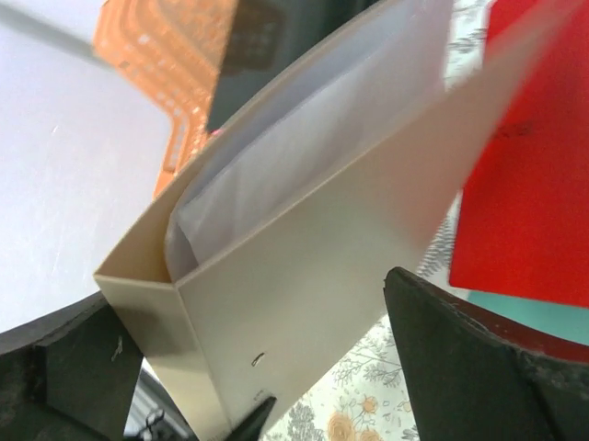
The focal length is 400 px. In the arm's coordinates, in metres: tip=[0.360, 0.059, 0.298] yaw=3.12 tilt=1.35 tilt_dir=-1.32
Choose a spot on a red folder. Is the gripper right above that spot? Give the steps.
Red folder: pixel (558, 231)
Where the gripper would land: (539, 321)
Error right in the picture ≈ 0.027 m
Error up in the picture ≈ 0.069 m
Picture right, in the arm's axes = (cos(yaw), sin(yaw)) = (cos(3.12), sin(3.12)) = (-1.000, 0.022)
Picture up, in the arm's axes = (-sin(yaw), cos(yaw)) = (-0.022, -1.000)
Move = error right · picture right + error up · picture up = 0.027 · (-1.000, 0.022) + 0.069 · (-0.022, -1.000) = (-0.029, -0.068) m
Target = tip + move = (0.360, 0.059) + (-0.029, -0.068) = (0.331, -0.009) m
Distance to move = √((-0.029)² + (-0.068)²) = 0.074 m
Lined up (within 0.02 m)? 0.074 ≥ 0.02, so no
